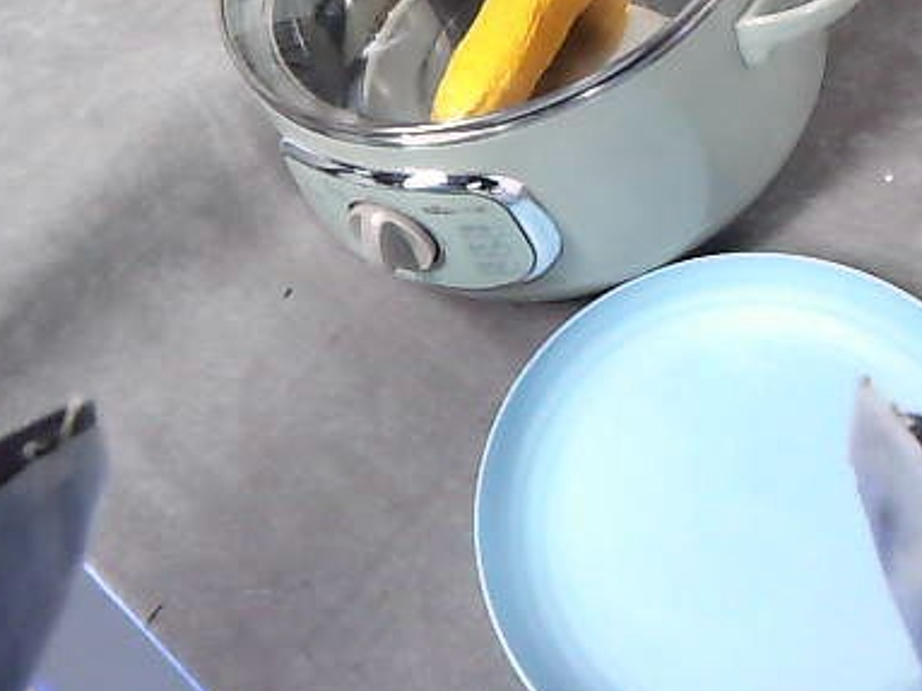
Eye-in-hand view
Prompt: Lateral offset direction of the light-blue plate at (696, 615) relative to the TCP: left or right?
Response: Right

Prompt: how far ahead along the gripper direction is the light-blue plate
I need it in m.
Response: 0.195 m

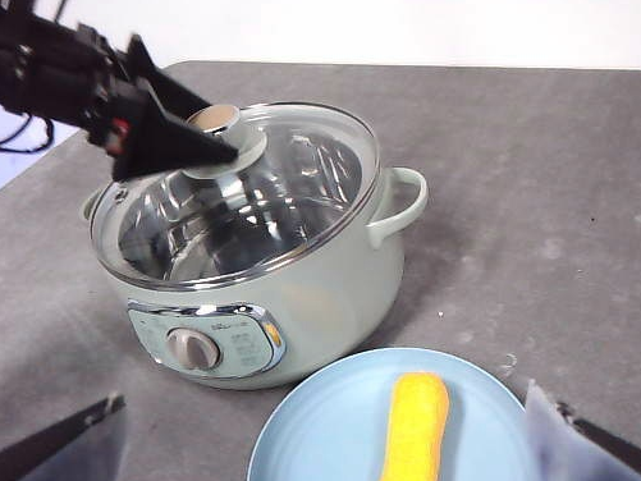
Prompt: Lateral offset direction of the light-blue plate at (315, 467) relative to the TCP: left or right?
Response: Left

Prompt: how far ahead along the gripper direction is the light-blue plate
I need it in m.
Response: 0.229 m

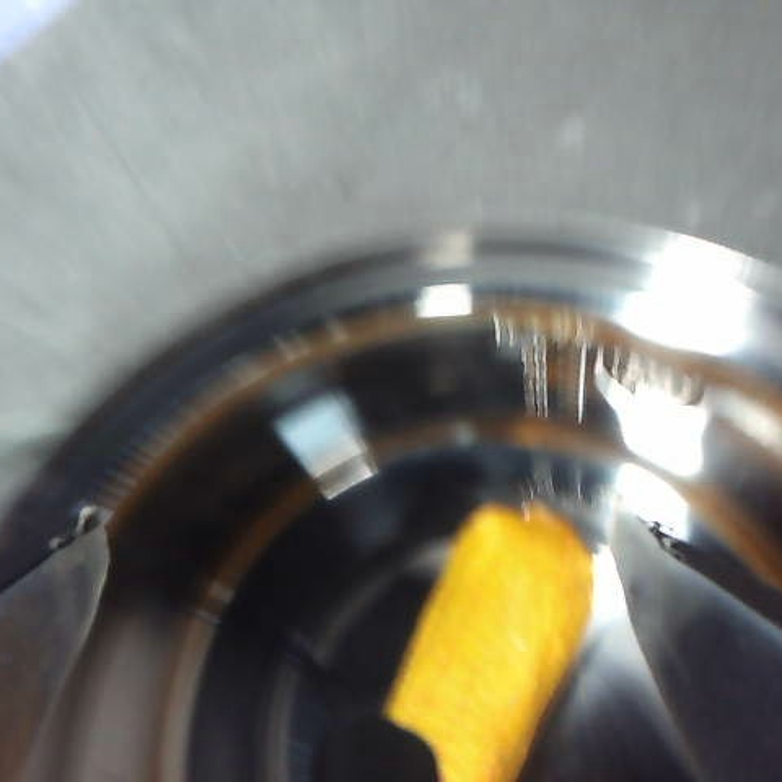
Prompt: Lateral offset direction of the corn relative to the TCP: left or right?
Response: Right

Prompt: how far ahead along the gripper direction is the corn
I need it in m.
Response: 0.040 m

